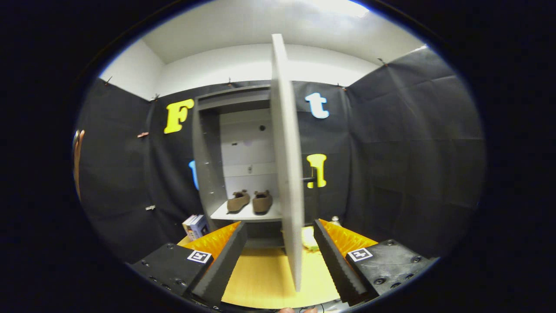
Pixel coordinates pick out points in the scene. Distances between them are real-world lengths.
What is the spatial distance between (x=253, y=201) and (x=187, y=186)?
657 mm

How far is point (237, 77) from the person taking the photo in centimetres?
98.3

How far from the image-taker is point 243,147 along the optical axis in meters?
0.814

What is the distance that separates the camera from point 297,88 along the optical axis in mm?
1022

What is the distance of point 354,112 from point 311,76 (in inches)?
21.71

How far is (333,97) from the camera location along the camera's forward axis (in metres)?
1.032

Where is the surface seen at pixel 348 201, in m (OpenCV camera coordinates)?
(0.564, 0.380, 1.066)

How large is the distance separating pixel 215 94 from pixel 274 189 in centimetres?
66.9

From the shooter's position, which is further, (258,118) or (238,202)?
(258,118)

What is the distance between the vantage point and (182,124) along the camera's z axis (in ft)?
2.959

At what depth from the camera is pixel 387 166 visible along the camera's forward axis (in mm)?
716

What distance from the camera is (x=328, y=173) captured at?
1.046 meters

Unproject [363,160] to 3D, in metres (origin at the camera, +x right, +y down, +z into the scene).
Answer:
(0.609, -0.013, 0.928)

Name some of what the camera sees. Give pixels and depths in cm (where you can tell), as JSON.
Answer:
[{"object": "grey shoe cabinet", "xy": [208, 165], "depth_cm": 62.7}, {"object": "light wooden tabletop", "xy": [265, 278]}, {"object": "small dark handle", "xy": [309, 179]}]

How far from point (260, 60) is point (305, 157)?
113.5 centimetres

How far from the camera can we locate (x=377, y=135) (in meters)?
0.782

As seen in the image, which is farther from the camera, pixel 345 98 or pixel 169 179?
pixel 345 98

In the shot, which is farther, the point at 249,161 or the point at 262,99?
the point at 249,161
